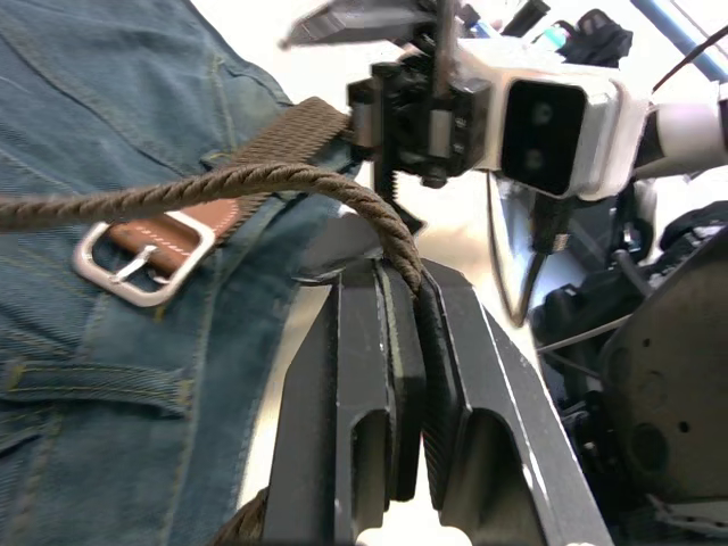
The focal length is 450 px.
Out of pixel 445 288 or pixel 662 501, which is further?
pixel 662 501

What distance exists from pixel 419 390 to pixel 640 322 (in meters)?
0.334

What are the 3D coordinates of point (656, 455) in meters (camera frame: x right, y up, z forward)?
(0.191, -0.121, 0.286)

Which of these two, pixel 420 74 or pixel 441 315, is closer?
pixel 441 315

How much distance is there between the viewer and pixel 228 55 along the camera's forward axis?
12.44 inches

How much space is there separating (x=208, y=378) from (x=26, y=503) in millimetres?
61

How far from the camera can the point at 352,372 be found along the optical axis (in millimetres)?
60

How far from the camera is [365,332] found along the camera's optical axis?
65 millimetres

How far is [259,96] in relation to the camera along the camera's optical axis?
309 mm

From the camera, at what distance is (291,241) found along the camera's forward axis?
0.732 ft

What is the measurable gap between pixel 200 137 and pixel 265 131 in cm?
3.6

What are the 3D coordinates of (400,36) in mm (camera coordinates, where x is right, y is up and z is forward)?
(14, 87, 167)

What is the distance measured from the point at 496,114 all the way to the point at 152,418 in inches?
6.52

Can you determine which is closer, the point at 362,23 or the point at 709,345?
the point at 362,23

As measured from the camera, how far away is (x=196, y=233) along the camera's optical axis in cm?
18.2

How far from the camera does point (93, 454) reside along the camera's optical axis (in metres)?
0.128

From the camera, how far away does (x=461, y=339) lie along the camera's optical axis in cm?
6.6

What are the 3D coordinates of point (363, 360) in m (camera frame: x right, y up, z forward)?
(0.000, -0.013, 0.062)

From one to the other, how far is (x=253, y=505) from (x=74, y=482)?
0.088 m

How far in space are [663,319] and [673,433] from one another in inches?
3.07

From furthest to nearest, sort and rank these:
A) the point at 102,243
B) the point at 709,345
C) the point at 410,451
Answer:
the point at 709,345, the point at 102,243, the point at 410,451

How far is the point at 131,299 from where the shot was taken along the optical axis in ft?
0.532

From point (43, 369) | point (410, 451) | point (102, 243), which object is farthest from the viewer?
point (102, 243)
